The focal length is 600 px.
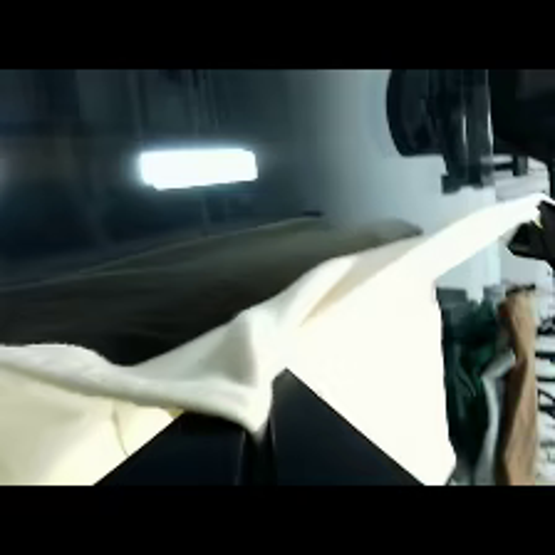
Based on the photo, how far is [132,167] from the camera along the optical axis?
271mm

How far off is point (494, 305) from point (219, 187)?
681 mm

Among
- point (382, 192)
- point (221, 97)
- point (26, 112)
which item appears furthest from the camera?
point (382, 192)

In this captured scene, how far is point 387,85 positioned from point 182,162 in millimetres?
300

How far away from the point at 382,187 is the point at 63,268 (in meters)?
0.350

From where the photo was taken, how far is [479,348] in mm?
882

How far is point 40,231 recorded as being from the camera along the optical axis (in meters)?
0.232

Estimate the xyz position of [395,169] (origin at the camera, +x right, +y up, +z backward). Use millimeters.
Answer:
(126, 109, -551)

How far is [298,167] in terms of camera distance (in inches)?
15.75

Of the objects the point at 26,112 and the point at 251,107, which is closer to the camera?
the point at 26,112

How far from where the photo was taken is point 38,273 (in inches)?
9.13

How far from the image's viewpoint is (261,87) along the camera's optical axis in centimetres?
36.0

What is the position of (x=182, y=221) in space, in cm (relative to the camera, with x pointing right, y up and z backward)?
(-3.9, 3.3, -30.0)

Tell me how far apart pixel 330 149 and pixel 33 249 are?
0.881 feet

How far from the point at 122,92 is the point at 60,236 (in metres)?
0.072

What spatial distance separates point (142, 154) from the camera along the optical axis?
0.275 metres

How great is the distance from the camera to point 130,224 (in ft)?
0.888

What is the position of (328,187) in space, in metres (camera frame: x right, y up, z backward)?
(0.051, 0.073, -0.436)

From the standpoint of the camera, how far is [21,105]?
22.1cm

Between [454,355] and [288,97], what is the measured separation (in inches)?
22.97

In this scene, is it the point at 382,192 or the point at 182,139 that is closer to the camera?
the point at 182,139

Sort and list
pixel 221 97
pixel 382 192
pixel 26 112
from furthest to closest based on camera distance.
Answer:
pixel 382 192 → pixel 221 97 → pixel 26 112

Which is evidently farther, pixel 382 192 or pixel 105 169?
pixel 382 192
